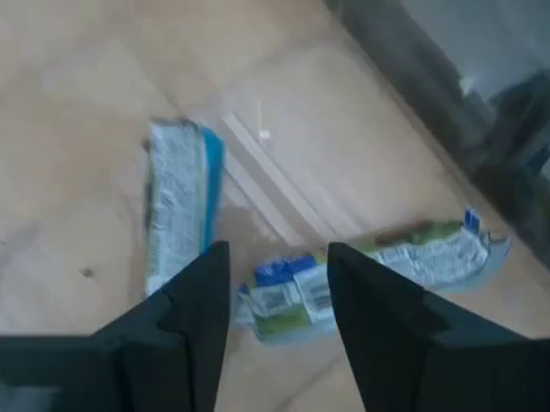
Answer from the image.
**Question:** Camera-to-surface at (492,220) range? Round it.
**Answer:** 20 cm

**Question:** Quick one: the surface at (423,61) nearer the lens than the surface at (376,366)? Write 1 for yes and 0 for no.
**Answer:** 0

**Question:** Work out how far the surface at (309,389) is from the camera's viewpoint. Round it.
**Answer:** 18 cm

**Question:** the depth at the surface at (382,144)? Round it.
**Answer:** 20 cm

**Question:** Kindly provide the distance between the surface at (423,61) and the surface at (309,389). Round it.
**Answer:** 17 cm

**Question:** Less than 42 cm between the lens and the surface at (364,210)? Write 1 for yes and 0 for no.
**Answer:** 1

**Question:** Estimate how far from the lens the surface at (455,229) is. Round it.
**Answer:** 18 cm

